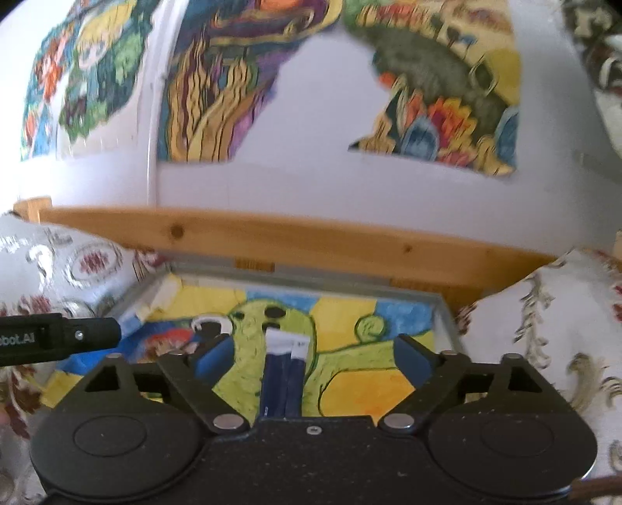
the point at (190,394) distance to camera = 6.4 centimetres
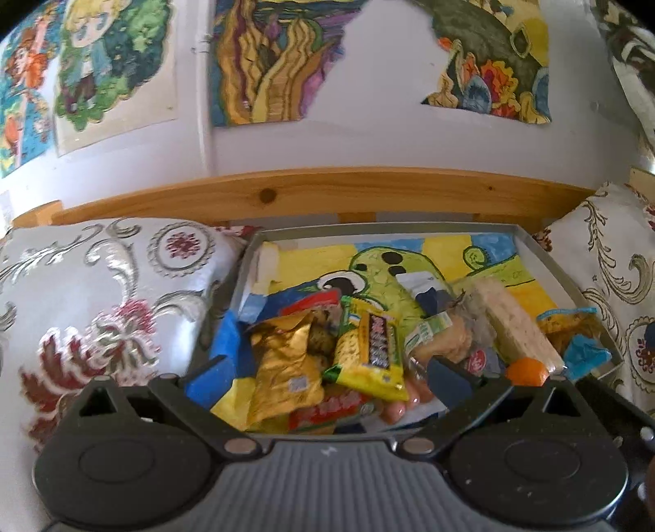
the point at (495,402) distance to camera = 7.5 centimetres
